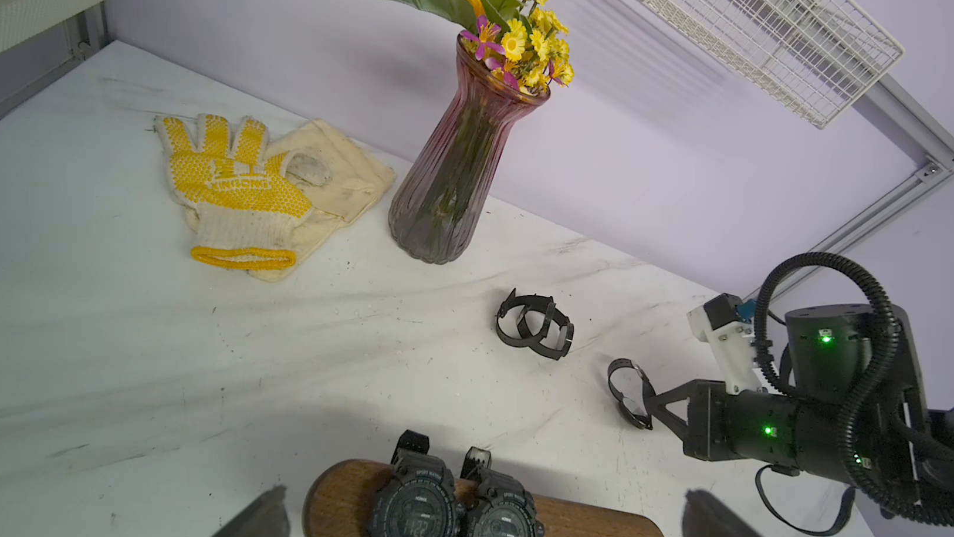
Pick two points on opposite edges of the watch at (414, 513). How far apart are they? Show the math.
Physical size ~ 4.8 cm
Opposite edges: (374, 507), (459, 521)
Size in pixels = sqrt((459 - 374)**2 + (521 - 507)**2) = 86 px
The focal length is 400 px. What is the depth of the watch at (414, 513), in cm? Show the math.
Depth = focal length * physical size / size in pixels = 400 * 4.8 / 86 = 22.3 cm
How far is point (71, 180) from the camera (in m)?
0.332
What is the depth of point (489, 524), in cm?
23.0
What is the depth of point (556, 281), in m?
0.584
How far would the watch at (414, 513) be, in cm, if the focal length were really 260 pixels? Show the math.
Depth = focal length * physical size / size in pixels = 260 * 4.8 / 86 = 14.5 cm
